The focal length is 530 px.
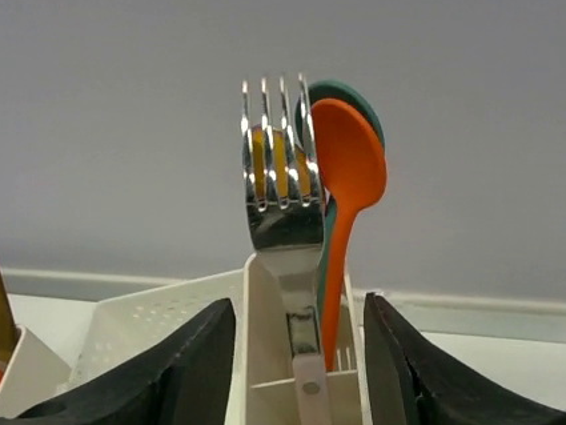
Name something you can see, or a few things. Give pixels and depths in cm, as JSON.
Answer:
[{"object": "teal spoon", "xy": [354, 100], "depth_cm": 18.7}, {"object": "orange spoon", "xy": [348, 165], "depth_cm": 19.3}, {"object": "silver fork", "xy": [281, 184], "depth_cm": 14.7}]

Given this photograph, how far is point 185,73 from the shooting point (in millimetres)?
313

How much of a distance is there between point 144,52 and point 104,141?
0.082 m

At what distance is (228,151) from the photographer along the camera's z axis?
34.0cm

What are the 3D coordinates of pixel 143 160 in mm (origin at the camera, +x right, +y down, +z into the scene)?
(-95, -35, 369)

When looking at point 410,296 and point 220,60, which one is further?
point 410,296

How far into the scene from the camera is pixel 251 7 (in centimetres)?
27.4

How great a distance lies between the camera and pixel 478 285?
0.347 metres

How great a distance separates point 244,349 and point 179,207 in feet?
0.663

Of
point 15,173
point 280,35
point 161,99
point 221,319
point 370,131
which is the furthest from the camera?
point 15,173

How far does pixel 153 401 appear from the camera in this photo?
0.262ft

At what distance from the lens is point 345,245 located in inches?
8.37

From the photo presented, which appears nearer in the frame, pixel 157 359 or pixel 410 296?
pixel 157 359

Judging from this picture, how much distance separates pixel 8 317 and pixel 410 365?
24.3cm

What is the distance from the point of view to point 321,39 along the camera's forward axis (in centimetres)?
27.4

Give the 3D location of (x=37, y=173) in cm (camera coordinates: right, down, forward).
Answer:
(-18.7, -2.9, 41.5)

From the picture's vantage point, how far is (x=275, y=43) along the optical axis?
285mm

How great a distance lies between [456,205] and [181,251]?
22.4 centimetres
